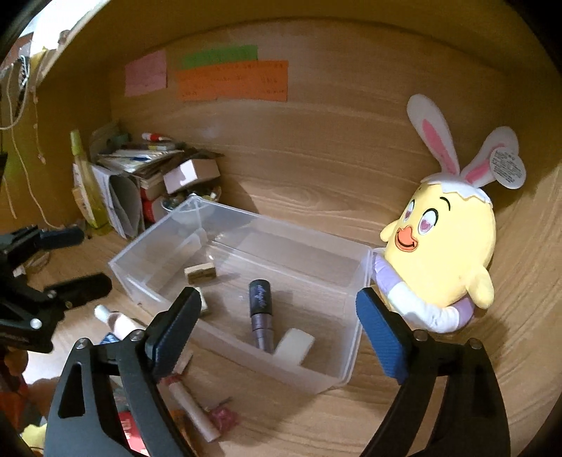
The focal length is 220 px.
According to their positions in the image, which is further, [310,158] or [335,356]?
[310,158]

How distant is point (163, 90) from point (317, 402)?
534mm

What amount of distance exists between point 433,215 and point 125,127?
61.5cm

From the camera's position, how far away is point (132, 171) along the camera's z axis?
0.869 feet

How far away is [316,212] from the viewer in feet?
1.176

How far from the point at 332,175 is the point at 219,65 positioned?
0.841 ft

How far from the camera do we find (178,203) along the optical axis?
0.328 metres

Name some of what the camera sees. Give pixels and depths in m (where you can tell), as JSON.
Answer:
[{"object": "pink tube", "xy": [116, 320], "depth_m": 0.199}, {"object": "white roll", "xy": [294, 346], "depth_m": 0.180}, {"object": "clear plastic bin", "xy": [281, 225]}, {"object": "dark cylinder", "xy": [259, 302], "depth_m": 0.225}, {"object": "white stick", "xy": [193, 411], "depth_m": 0.145}, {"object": "wooden stamp", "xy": [199, 274], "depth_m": 0.261}]

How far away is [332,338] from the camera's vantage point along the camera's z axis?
22.1 cm

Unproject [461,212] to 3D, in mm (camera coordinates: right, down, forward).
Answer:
(180, -21, 154)

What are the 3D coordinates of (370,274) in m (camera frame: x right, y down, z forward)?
(0.097, 0.042, 0.208)

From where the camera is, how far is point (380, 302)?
0.091 meters

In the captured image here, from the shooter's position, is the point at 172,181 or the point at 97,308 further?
the point at 172,181

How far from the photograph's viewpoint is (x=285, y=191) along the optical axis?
356 millimetres

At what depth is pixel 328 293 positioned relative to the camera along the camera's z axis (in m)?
0.273

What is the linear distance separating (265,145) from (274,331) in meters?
0.267

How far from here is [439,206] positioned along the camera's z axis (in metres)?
0.173

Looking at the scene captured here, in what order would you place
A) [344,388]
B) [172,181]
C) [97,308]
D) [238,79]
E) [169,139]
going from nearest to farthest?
[344,388] < [97,308] < [238,79] < [172,181] < [169,139]
